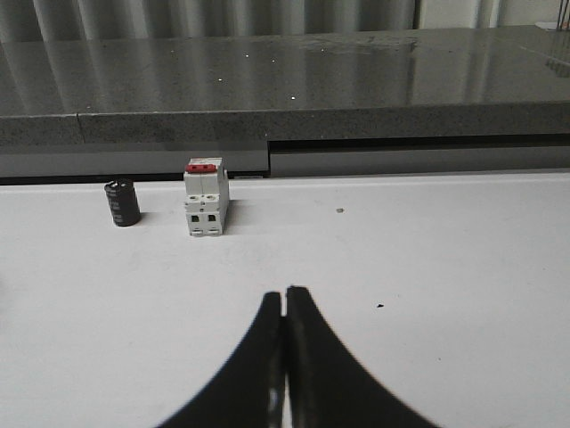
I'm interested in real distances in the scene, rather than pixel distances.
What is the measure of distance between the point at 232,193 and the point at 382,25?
0.72m

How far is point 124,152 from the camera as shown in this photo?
563 millimetres

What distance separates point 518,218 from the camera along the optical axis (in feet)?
1.58

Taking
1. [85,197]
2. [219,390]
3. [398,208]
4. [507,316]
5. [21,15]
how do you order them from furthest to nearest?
1. [21,15]
2. [85,197]
3. [398,208]
4. [507,316]
5. [219,390]

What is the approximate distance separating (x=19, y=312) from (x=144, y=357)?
0.434ft

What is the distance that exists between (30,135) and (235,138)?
0.822 feet

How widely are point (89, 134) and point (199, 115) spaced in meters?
0.14

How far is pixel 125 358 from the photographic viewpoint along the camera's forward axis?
33.0cm

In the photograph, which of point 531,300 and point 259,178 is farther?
point 259,178

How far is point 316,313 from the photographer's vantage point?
9.7cm

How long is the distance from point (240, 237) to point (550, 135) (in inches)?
17.29

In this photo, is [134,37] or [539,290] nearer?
[539,290]

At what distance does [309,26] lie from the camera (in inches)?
41.46

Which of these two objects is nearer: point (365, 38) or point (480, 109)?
point (480, 109)

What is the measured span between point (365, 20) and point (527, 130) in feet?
2.03

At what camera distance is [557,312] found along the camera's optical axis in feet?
1.17

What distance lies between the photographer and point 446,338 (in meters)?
0.34

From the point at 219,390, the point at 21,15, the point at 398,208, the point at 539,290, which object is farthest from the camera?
the point at 21,15

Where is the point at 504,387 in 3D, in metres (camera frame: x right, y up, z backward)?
(0.149, -0.123, -0.296)

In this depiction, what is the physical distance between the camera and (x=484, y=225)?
1.551 ft

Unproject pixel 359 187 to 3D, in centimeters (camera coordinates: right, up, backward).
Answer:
(9.8, 2.0, -55.6)

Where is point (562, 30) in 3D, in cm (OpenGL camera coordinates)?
(64.9, 40.0, -102.2)

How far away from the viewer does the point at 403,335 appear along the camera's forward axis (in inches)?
13.33
